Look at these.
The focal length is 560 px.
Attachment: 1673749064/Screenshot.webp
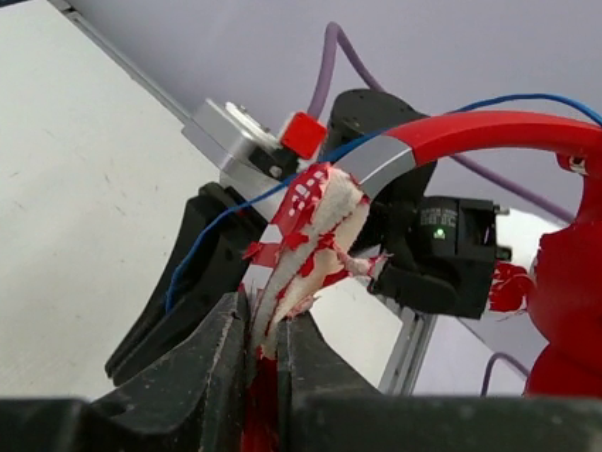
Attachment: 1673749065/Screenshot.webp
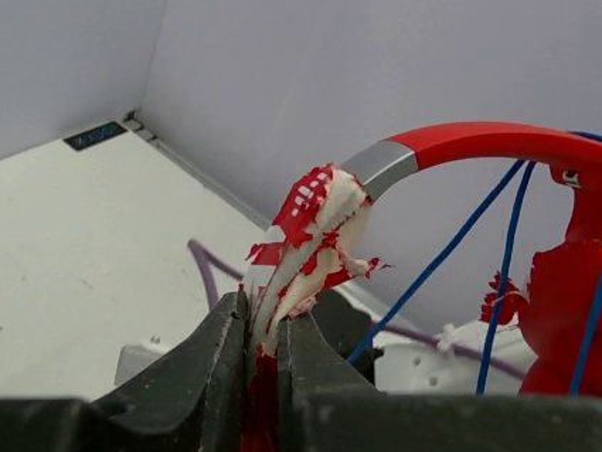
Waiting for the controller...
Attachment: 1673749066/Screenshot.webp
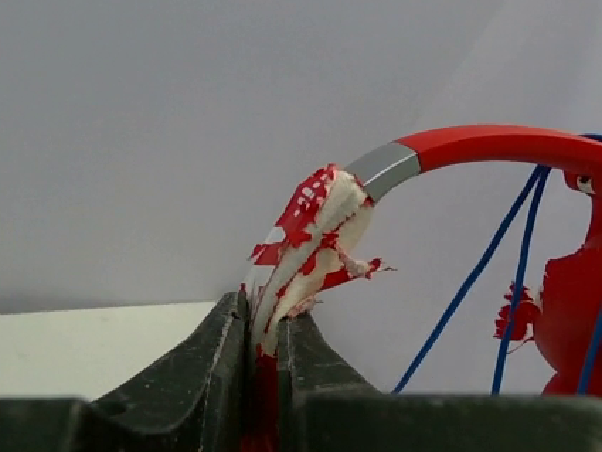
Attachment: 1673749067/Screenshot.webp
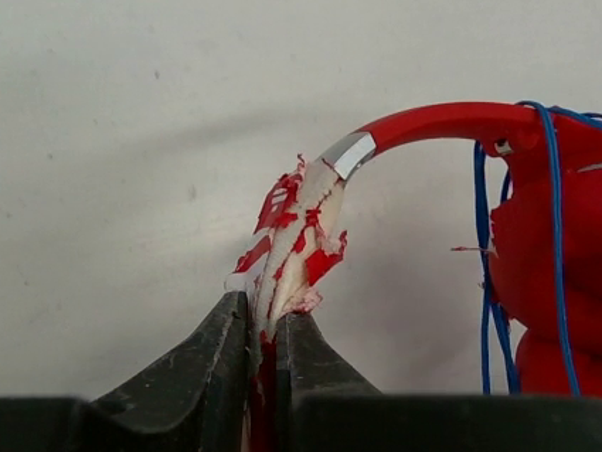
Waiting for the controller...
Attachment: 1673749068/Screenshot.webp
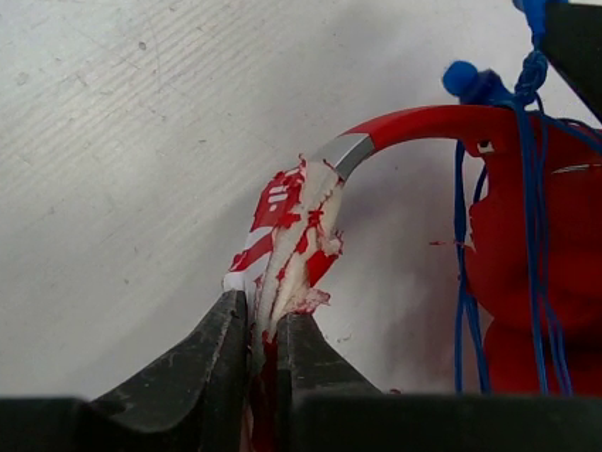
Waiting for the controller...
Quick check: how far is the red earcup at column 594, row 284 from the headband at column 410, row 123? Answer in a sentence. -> The red earcup at column 594, row 284 and the headband at column 410, row 123 sit about 2.9 inches from each other.
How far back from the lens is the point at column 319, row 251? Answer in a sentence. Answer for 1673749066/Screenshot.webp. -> The point at column 319, row 251 appears at a camera distance of 5.1 inches.
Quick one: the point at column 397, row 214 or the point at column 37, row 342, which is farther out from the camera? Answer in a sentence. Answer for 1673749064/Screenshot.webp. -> Of the point at column 37, row 342 and the point at column 397, row 214, the camera is farther from the point at column 37, row 342.
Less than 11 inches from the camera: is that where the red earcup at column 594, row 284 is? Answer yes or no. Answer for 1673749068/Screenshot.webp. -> yes
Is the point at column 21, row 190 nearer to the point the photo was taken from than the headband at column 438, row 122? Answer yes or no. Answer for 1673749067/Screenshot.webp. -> no
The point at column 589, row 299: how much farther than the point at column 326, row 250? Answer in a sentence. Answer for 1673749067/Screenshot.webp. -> Seen from the camera, the point at column 589, row 299 lies further off than the point at column 326, row 250 by about 1.6 inches.
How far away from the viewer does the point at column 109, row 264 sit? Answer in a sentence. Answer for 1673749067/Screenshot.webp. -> The distance between the lens and the point at column 109, row 264 is 10.4 inches.
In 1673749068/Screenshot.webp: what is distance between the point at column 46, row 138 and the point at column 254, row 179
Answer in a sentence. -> The distance from the point at column 46, row 138 to the point at column 254, row 179 is 2.9 inches.
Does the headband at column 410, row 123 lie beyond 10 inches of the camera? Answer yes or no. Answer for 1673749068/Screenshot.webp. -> no
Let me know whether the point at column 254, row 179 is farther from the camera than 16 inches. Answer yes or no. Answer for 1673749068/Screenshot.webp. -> no
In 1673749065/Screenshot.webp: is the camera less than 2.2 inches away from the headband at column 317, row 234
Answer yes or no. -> no
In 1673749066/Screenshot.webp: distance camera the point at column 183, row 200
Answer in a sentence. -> Measured from the camera, the point at column 183, row 200 is 28.5 inches away.
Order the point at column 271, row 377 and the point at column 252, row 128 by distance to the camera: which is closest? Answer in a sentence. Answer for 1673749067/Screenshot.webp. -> Looking at the point at column 271, row 377 and the point at column 252, row 128, the camera sits closer to the point at column 271, row 377.
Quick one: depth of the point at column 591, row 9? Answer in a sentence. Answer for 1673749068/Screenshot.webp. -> The depth of the point at column 591, row 9 is 6.6 inches.
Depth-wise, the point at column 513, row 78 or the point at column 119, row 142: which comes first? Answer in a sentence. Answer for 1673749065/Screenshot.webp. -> Of the point at column 513, row 78 and the point at column 119, row 142, nearest the camera position is the point at column 513, row 78.
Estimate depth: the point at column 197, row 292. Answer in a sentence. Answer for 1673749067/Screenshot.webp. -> The point at column 197, row 292 sits 10.7 inches from the camera.
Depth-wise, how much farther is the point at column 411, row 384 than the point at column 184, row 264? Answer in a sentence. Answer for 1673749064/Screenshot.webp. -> The extra depth of the point at column 411, row 384 over the point at column 184, row 264 is 15.3 inches.
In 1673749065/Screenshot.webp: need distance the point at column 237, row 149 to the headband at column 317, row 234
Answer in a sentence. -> The headband at column 317, row 234 lies at a distance from the point at column 237, row 149 of about 31.2 inches.
